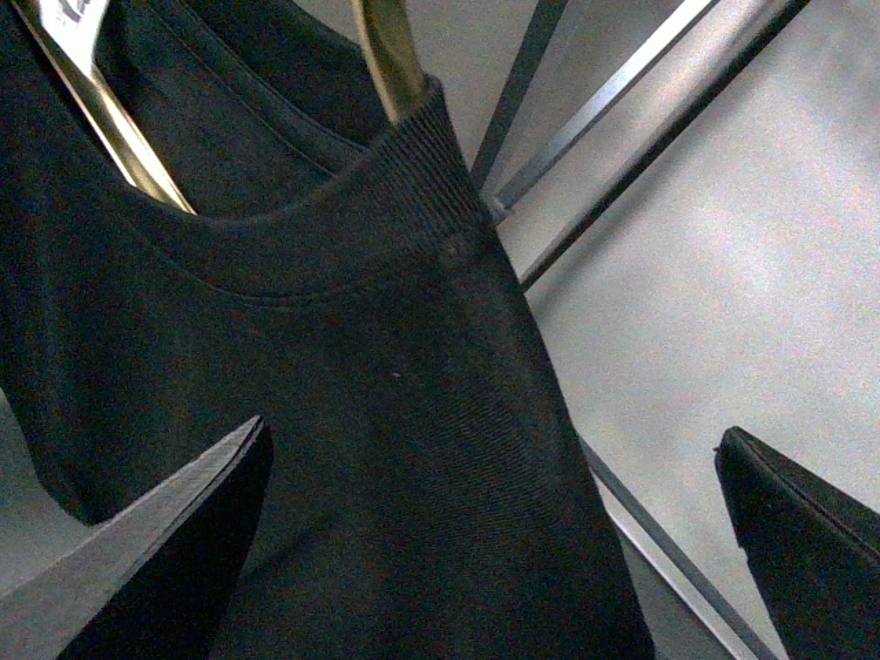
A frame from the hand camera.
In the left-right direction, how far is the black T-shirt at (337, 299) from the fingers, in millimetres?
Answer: 32mm to the left
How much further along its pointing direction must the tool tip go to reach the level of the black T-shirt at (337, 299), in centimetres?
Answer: 2.8cm
